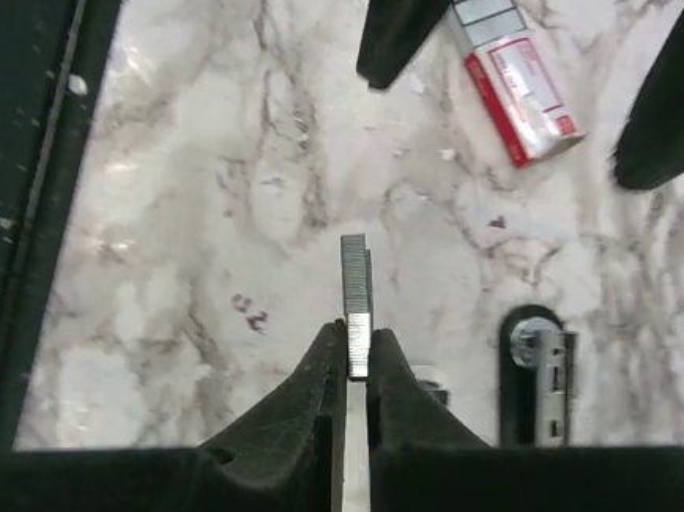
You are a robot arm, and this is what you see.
What's the range from the camera to the spot at pixel 301,189?
A: 0.166 meters
B: 0.315 meters
C: 0.046 meters
D: 0.087 meters
Answer: B
How far does the spot at pixel 479,207 sit from the spot at pixel 301,189?
A: 0.059 meters
B: 0.095 meters
C: 0.152 meters
Answer: B
Depth to the spot at pixel 479,207, please.
A: 0.327 meters
B: 1.112 meters
C: 0.603 meters
D: 2.049 meters
Answer: A
The spot at pixel 594,107 vs the spot at pixel 375,369: how much deeper into the scene is the first?
A: 0.233 meters
B: 0.117 meters
Answer: A
Compute the depth of the spot at pixel 38,383 in camera coordinates.
A: 0.285 meters
B: 0.144 meters
C: 0.400 meters
D: 0.202 meters
Answer: A
How far into the scene is the spot at pixel 207,129, counting from the camera?
A: 0.522 meters
B: 0.187 meters
C: 0.312 meters
Answer: C
Could you estimate how far the spot at pixel 628,43 is from the camera?
A: 0.079 meters
B: 0.756 meters
C: 0.356 meters
D: 0.168 meters
Answer: C
